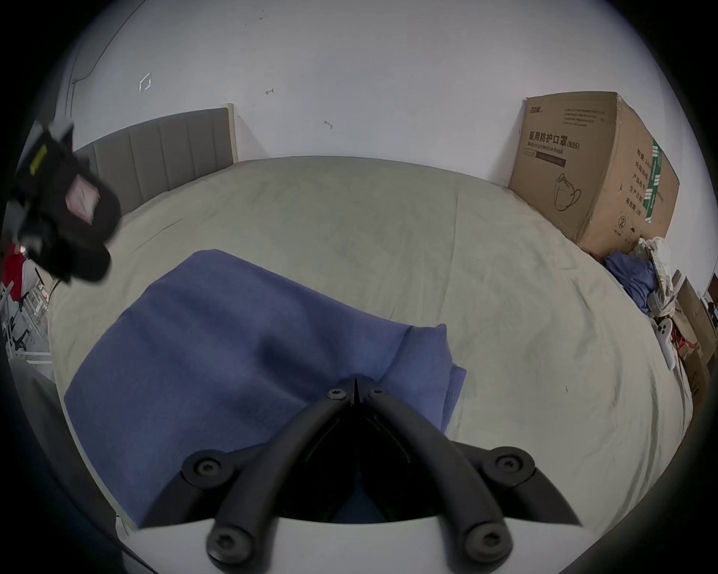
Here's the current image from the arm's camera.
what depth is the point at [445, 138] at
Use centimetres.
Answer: approximately 78 cm
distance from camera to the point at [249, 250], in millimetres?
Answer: approximately 229 mm
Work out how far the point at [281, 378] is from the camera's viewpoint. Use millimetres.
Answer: approximately 111 mm
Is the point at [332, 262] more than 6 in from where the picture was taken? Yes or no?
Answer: yes
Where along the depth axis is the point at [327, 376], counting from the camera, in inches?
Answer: approximately 4 in
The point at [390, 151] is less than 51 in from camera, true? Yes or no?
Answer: yes
